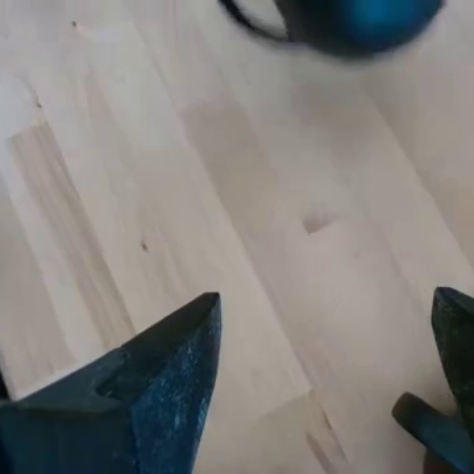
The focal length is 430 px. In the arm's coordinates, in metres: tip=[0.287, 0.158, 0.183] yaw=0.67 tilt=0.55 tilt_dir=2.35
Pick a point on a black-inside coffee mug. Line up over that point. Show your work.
Black-inside coffee mug: at (349, 28)
Spot straight below the gripper: (322, 315)
Error right in the picture ≈ 0.014 m
Error up in the picture ≈ 0.143 m
Picture right, in the arm's axes = (cos(yaw), sin(yaw)) = (cos(0.67), sin(0.67)) = (0.784, 0.621)
Picture up, in the arm's axes = (-sin(yaw), cos(yaw)) = (-0.621, 0.784)
Move = error right * picture right + error up * picture up = 0.014 * (0.784, 0.621) + 0.143 * (-0.621, 0.784) = (-0.078, 0.121) m
New position = tip + move = (0.287, 0.158) + (-0.078, 0.121) = (0.209, 0.279) m
Length of the move = sqrt((-0.078)^2 + 0.121^2) = 0.144 m
Lined up before the move (within 0.02 m)? 0.144 >= 0.02, so no
